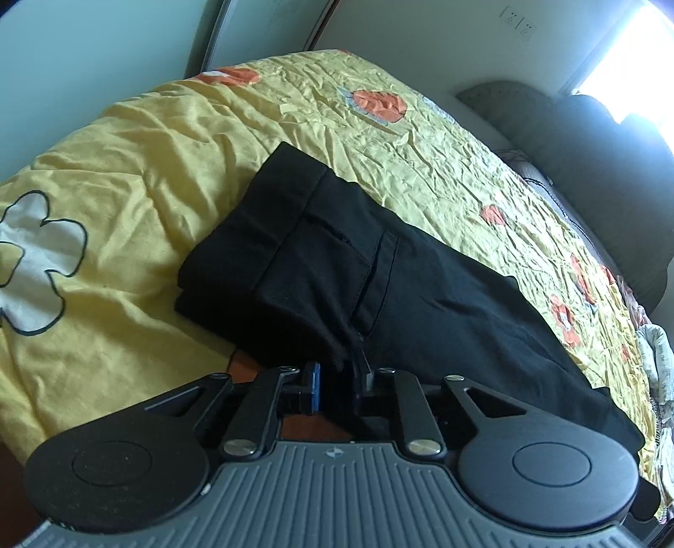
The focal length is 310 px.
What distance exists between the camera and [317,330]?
151 mm

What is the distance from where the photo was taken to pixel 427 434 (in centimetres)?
6.5

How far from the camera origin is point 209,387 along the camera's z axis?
0.280 ft

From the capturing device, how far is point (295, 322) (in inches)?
5.82

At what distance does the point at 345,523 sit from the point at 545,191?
1401 mm

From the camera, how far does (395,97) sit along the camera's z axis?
541mm

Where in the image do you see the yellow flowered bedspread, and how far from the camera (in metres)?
(126, 168), 0.173 metres

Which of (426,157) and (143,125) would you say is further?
(426,157)

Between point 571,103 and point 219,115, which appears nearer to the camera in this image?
point 219,115

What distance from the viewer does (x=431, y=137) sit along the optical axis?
507 millimetres

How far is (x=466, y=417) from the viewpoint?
0.07m

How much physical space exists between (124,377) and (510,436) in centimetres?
15.2

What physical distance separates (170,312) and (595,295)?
863 mm

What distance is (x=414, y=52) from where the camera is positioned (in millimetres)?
1251

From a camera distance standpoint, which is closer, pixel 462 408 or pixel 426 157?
pixel 462 408

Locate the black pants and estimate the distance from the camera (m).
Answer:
(337, 269), 0.188 m

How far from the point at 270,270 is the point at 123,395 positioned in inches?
3.80

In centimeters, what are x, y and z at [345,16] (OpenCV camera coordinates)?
(5.7, -139.8, 121.6)

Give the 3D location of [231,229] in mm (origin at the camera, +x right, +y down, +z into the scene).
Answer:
(-57, -29, 167)
